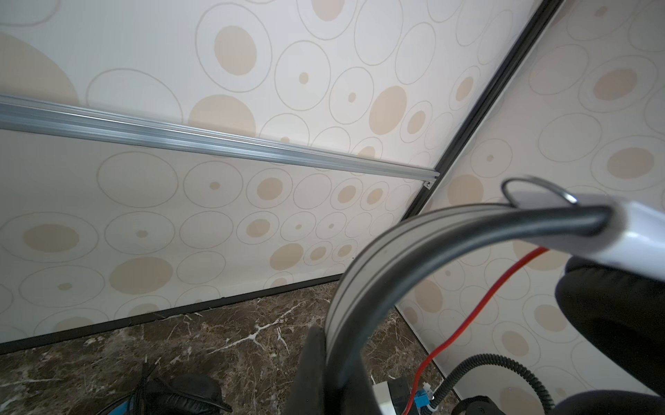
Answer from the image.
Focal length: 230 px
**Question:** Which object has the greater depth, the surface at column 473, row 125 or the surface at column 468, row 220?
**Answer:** Looks like the surface at column 473, row 125.

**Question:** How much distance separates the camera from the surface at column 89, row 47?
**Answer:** The surface at column 89, row 47 sits about 26.9 cm away.

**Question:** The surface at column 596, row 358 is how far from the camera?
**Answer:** Depth: 50.1 cm.

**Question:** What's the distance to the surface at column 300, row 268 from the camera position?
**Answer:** 75.6 cm or so.

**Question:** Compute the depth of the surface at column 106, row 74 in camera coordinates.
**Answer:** 28.8 cm or so.

